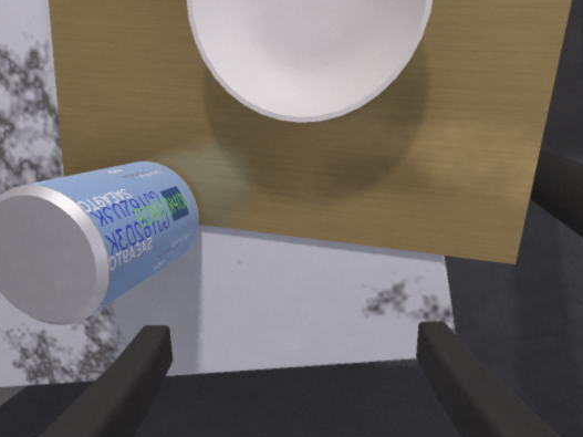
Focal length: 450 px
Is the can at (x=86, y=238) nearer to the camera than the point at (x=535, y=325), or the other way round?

The can at (x=86, y=238).

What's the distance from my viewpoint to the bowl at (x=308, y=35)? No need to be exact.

27 cm.

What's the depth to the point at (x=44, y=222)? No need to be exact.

22 cm.

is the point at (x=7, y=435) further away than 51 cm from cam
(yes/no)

Yes.

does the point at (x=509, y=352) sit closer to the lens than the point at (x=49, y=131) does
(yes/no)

No.

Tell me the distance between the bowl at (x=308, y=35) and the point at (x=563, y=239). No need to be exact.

94 cm.

